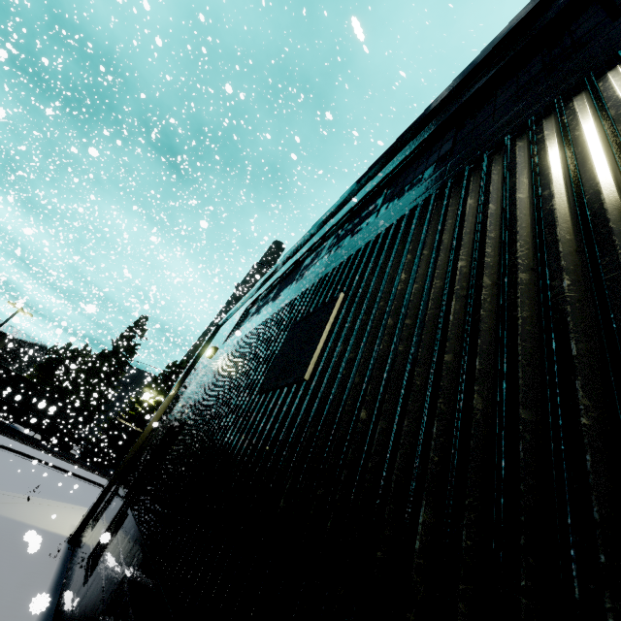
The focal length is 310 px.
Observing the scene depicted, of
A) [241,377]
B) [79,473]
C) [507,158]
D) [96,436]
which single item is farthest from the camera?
[96,436]

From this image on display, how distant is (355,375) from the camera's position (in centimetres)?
200

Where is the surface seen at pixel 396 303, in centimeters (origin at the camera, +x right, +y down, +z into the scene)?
(59, -5, 214)

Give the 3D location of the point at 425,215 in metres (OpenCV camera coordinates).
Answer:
(0.98, -0.81, 2.66)

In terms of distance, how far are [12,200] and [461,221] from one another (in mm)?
16642

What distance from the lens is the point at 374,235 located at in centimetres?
351

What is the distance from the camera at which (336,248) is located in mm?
5289

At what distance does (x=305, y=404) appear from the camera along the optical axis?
92.0 inches

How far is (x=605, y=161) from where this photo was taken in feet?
4.55

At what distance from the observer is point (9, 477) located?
1368cm

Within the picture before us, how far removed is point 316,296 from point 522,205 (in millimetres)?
2488

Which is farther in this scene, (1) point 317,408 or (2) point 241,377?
(2) point 241,377

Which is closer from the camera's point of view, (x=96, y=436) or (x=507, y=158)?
(x=507, y=158)

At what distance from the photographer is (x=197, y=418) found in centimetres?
530

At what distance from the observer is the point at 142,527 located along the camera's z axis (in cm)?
395

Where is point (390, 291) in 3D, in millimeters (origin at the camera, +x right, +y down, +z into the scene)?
(599, -142, 2324)

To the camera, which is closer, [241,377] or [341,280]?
[341,280]

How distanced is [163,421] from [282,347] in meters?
7.31

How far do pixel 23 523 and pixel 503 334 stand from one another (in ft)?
40.5

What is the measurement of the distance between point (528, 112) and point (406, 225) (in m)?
1.15

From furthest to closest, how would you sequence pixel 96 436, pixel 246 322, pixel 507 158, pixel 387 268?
pixel 96 436, pixel 246 322, pixel 387 268, pixel 507 158

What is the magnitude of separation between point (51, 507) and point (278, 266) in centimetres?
1199

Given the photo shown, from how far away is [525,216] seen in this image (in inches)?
63.0
